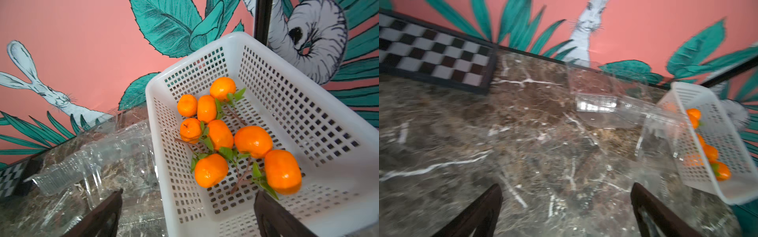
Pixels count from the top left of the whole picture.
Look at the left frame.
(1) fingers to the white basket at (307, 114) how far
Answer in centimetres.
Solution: 22.7 centimetres
